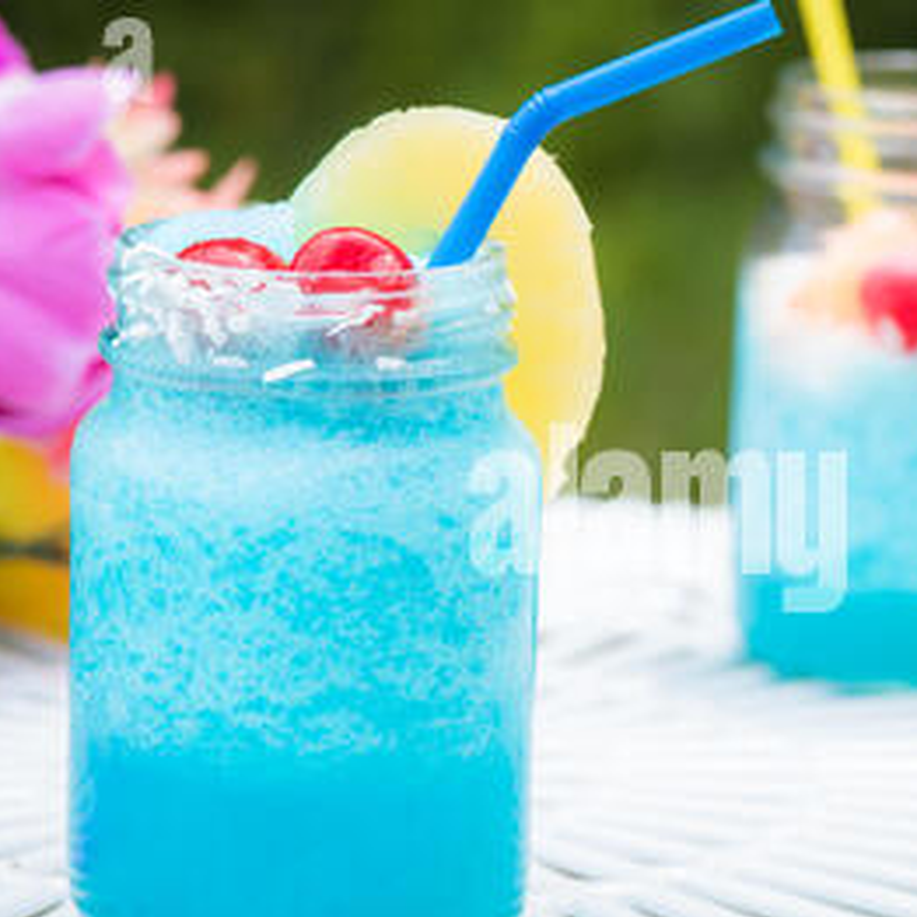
Operator: Let me check the distance from the mason jar at (302, 621) to the glass jar rim at (302, 316). (Unit: cm)
Robot: That's roughly 5.0 centimetres.
Operator: Give the depth of the pink flower at (15, 218) relative to the camera. (Unit: cm)
Robot: The camera is 76.5 centimetres from the pink flower at (15, 218).
Operator: Estimate the actual length of the glass jar rim at (302, 316). (Unit: cm)
Robot: around 6.5 centimetres
